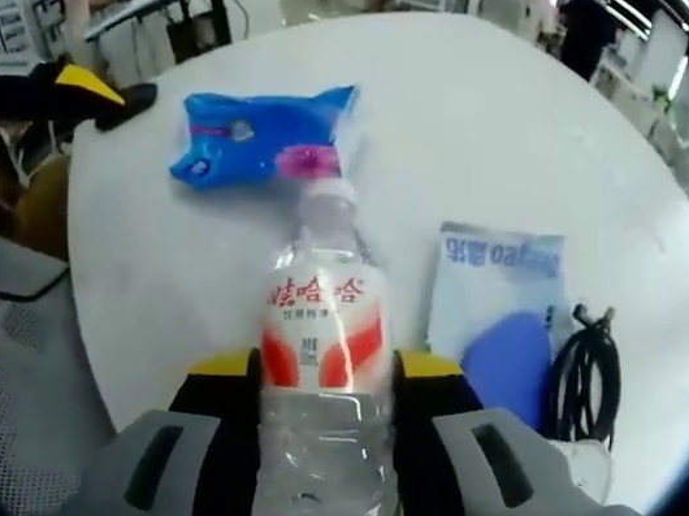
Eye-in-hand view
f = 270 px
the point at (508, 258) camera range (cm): 15.7
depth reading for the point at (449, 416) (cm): 6.5
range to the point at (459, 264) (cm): 15.9
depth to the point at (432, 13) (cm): 53.4
